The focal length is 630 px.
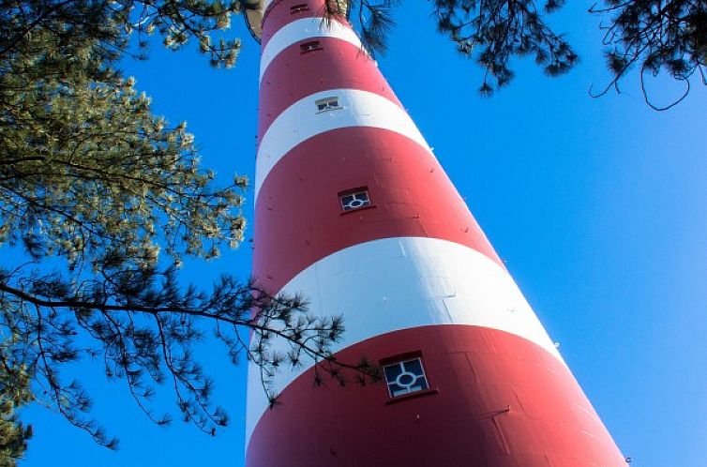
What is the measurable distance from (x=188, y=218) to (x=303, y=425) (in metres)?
2.79

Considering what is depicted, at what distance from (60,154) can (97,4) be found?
5.00ft

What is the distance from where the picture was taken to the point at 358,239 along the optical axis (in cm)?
813

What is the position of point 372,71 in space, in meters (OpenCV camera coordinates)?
(0.42, -3.55, 13.73)

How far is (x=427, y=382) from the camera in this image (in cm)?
631

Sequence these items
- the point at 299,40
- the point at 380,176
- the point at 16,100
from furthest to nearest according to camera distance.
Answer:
1. the point at 299,40
2. the point at 380,176
3. the point at 16,100

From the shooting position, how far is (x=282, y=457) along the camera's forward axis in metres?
6.51

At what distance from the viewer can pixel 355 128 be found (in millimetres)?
10602

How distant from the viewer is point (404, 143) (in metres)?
10.7

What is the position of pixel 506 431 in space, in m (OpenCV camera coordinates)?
(1.42, 1.84, 5.80)

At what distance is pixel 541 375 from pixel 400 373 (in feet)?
5.13

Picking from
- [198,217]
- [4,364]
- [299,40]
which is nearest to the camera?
[4,364]

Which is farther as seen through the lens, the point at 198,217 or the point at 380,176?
the point at 380,176

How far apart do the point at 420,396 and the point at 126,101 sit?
16.1 ft

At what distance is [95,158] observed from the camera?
629 cm

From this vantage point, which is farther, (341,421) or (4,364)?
(341,421)

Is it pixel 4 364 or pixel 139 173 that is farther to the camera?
pixel 139 173

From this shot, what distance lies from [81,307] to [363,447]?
2.89m

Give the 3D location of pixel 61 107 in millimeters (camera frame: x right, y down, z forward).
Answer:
(-3020, -1304, 6473)

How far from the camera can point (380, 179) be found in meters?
9.20

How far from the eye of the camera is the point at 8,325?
549cm

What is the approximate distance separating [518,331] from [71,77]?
551 cm

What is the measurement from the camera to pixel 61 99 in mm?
6590
